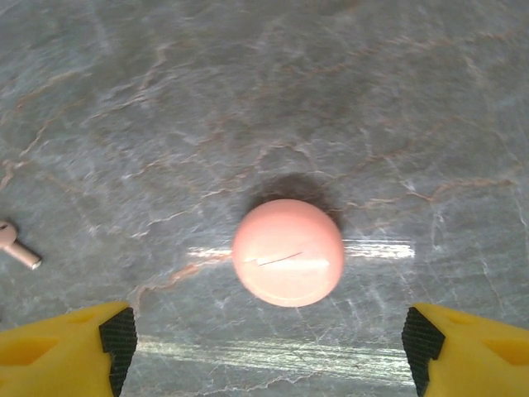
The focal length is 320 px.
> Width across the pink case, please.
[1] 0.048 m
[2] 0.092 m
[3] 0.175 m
[1]
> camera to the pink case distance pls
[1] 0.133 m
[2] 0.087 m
[1]
